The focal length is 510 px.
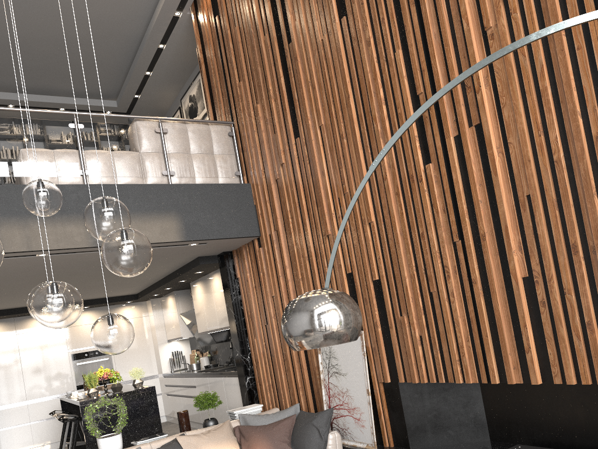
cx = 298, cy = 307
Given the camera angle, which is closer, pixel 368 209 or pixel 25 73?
pixel 368 209

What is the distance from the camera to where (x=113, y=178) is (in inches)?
200

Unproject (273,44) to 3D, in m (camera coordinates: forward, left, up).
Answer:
(4.95, 0.25, 2.54)

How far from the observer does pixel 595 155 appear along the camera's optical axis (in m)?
2.59

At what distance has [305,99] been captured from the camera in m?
4.59

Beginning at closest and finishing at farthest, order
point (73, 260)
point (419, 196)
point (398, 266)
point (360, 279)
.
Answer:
point (419, 196)
point (398, 266)
point (360, 279)
point (73, 260)

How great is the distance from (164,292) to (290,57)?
497 centimetres

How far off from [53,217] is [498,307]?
3.85 meters

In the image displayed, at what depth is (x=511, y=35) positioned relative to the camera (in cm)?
289

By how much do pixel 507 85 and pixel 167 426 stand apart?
7.78 metres

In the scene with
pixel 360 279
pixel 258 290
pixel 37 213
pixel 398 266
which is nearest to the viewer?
pixel 37 213

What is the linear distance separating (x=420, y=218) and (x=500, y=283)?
783 mm

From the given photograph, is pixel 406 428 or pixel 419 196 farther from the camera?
pixel 406 428

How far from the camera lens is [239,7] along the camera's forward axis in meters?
5.46

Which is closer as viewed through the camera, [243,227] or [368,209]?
[368,209]

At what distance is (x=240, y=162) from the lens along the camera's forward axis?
592 centimetres

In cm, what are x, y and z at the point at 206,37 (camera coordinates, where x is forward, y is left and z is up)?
(618, 112, 326)

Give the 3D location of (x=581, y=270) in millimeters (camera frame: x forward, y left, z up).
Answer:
(2696, -1493, 194)

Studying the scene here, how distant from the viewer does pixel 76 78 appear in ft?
26.0

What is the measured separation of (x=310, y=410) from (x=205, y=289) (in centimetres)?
305

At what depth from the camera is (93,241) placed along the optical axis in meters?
4.79

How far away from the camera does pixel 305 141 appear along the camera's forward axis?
15.6ft

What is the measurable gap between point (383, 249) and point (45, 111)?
135 inches
